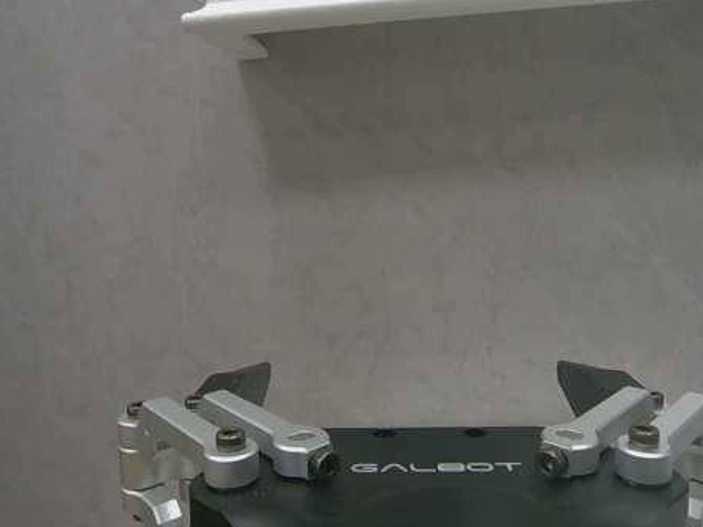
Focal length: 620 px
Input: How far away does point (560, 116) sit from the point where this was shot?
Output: Approximately 54.6 cm.
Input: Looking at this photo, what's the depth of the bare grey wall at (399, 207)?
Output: Approximately 57.8 cm.
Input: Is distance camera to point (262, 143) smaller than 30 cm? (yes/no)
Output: No.
